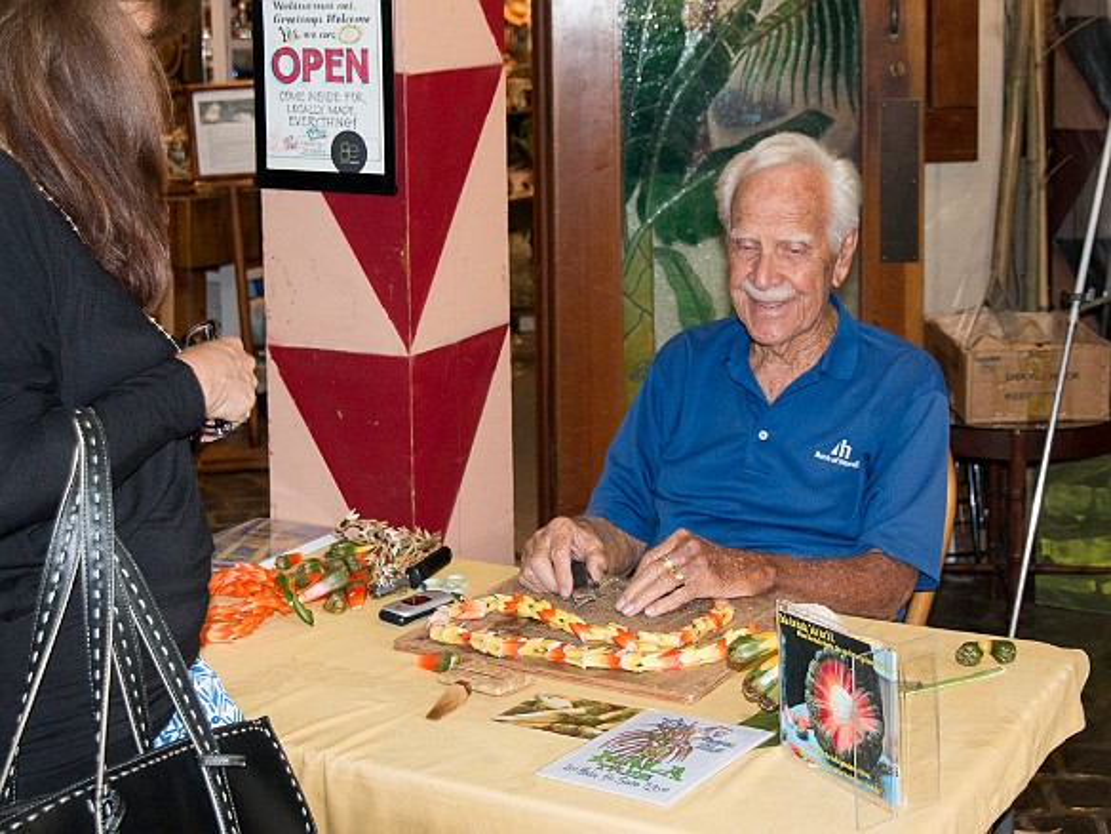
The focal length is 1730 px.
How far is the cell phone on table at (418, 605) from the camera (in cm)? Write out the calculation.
Edge pixels: (381, 620), (453, 592)
Real size: about 11.6 cm
Apparent size = sqrt((453 - 381)^2 + (620 - 592)^2) = 77 px
Distance from the camera = focal length * real size / apparent size = 1730 * 11.6 / 77 = 260.6 cm
